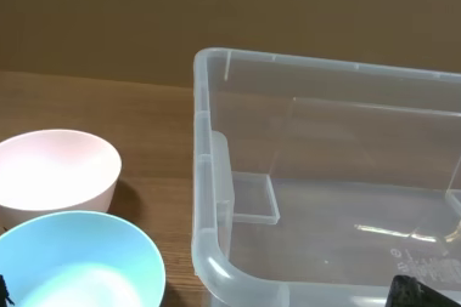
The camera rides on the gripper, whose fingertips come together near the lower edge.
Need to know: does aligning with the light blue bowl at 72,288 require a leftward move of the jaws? yes
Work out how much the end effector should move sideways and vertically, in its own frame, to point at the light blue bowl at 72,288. 9.2 centimeters to the left, 14.0 centimeters down
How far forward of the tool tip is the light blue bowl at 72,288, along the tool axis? 14.3 centimeters
